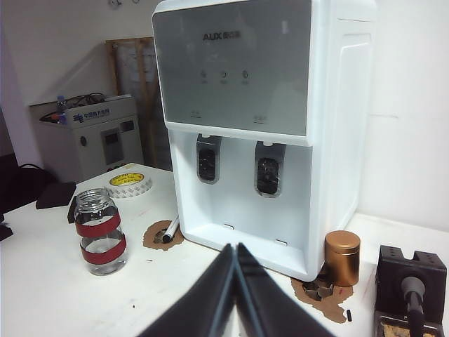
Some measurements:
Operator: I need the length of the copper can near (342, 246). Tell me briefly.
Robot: It's about 77 mm long.
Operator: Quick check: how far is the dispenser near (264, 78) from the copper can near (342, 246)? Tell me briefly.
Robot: My estimate is 248 mm.
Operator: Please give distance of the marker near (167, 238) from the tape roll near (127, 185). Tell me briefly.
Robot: About 239 mm.
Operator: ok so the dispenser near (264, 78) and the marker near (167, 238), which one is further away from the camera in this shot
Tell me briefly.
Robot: The marker is more distant.
